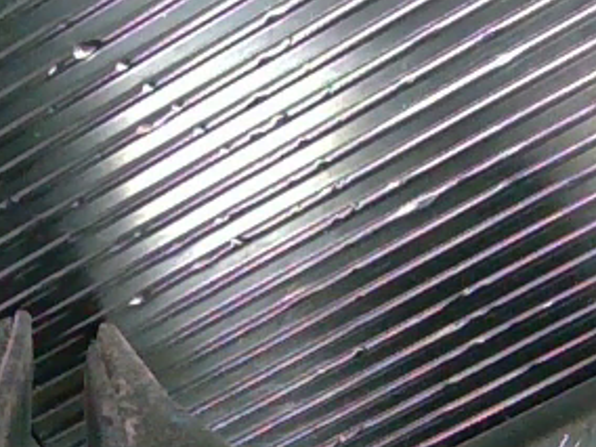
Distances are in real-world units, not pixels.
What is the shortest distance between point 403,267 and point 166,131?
0.047m

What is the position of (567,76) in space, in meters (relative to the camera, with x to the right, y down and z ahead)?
(0.040, -0.023, 0.153)

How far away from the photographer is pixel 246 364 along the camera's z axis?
6.17 inches

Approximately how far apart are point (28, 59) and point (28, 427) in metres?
0.060

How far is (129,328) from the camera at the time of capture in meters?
0.148

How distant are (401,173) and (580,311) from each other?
43mm

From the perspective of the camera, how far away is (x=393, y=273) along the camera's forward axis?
0.519ft

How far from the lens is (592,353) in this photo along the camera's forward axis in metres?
0.175

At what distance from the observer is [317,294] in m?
0.156

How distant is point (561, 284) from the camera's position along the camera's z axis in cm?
16.8

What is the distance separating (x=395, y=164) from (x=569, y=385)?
2.20 inches

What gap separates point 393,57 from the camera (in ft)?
0.472

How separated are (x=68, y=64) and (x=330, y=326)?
63mm

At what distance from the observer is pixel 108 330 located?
5.17 inches

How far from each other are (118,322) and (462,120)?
6.3 cm

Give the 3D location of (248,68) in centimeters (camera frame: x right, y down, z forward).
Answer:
(-0.8, -2.3, 13.8)

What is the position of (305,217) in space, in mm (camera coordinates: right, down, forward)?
(0, -1, 150)

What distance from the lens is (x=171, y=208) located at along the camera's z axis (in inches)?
5.60
